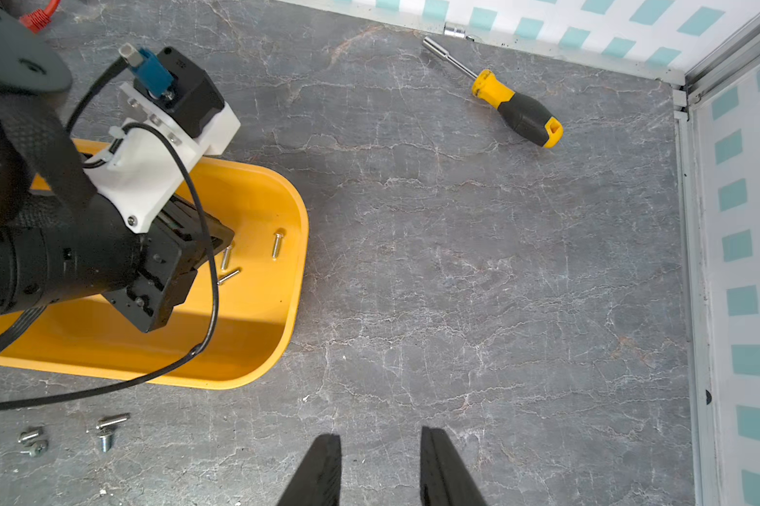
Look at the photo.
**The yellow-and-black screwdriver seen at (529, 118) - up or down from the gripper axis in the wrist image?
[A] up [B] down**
A

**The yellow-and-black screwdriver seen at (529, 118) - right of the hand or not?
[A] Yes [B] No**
A

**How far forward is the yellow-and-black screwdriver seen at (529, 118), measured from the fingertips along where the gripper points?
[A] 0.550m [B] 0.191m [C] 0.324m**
C

